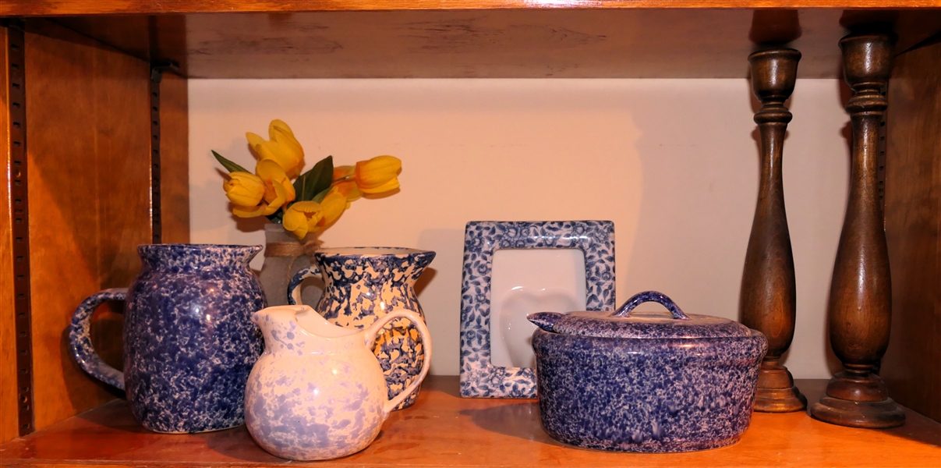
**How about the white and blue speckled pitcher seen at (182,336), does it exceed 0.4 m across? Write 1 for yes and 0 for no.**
0

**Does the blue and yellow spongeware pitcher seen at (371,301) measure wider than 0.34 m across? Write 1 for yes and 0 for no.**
0

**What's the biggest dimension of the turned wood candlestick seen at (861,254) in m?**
That's around 0.426 m.

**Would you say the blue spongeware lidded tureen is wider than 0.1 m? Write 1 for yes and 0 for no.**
1

